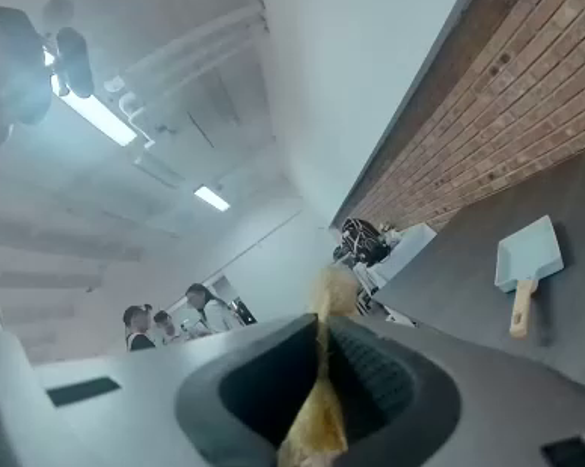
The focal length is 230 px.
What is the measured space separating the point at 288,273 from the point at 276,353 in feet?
15.05

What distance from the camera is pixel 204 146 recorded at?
2.74m

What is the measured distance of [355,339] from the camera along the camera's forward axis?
87 millimetres

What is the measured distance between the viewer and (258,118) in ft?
9.38

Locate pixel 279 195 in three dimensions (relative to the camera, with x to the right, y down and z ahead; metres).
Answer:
(-0.289, -0.838, 4.937)

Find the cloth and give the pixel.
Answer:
(312,427)

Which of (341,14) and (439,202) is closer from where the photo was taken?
(341,14)

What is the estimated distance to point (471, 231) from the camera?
801 mm

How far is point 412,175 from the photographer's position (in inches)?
55.92

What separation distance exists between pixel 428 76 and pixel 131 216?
4.21m

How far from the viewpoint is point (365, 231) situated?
1901mm

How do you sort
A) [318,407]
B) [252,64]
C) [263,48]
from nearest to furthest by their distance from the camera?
[318,407] < [263,48] < [252,64]

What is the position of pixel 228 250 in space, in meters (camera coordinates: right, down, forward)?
(-1.359, 0.378, 4.835)

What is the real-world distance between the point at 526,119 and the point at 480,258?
577 mm

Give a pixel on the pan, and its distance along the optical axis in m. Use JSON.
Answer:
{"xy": [528, 258], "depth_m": 0.387}

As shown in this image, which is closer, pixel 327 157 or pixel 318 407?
pixel 318 407

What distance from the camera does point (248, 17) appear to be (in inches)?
50.63

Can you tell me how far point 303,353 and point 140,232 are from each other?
4.80 m

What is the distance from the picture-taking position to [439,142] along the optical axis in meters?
1.02
